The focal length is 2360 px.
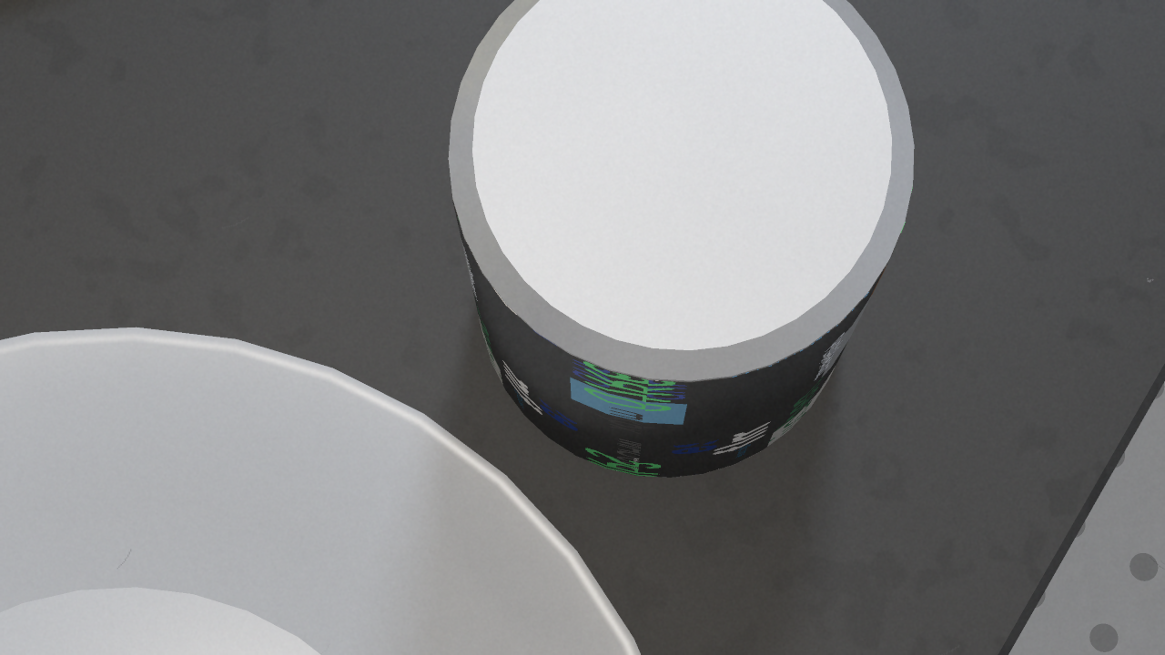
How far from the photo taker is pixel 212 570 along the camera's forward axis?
46.2cm

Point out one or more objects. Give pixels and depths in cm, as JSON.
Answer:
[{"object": "can", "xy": [675, 216], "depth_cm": 36.9}]

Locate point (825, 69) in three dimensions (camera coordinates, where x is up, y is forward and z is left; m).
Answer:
(0.041, 0.374, -0.039)

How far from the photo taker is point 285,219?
48.3 cm

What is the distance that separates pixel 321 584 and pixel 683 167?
13.4 cm

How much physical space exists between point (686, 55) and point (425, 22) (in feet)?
0.422

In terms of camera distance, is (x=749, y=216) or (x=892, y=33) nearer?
(x=749, y=216)

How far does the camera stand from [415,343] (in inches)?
18.79

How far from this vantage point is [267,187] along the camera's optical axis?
0.484m

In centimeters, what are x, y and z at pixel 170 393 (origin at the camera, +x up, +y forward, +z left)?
(-1.3, 45.6, 7.9)

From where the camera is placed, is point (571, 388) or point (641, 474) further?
point (641, 474)

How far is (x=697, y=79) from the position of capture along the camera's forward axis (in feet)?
1.226

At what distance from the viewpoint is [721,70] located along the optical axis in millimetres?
374

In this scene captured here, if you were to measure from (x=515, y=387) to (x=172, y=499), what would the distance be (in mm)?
72

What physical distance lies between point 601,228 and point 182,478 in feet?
0.425

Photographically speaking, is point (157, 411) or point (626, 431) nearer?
point (626, 431)

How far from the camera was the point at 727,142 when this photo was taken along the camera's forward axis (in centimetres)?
37.1

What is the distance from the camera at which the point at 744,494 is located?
0.471m
